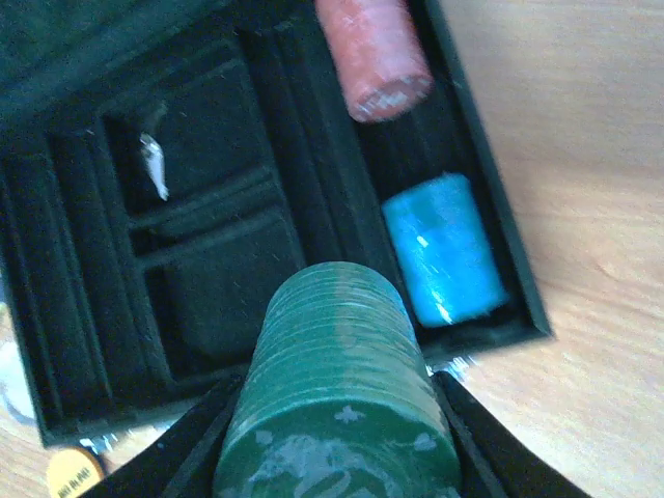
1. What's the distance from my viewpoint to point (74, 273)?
0.264 m.
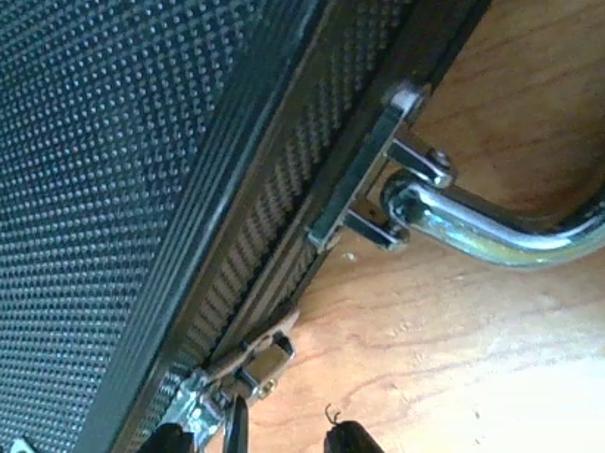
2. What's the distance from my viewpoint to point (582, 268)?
0.112 m.
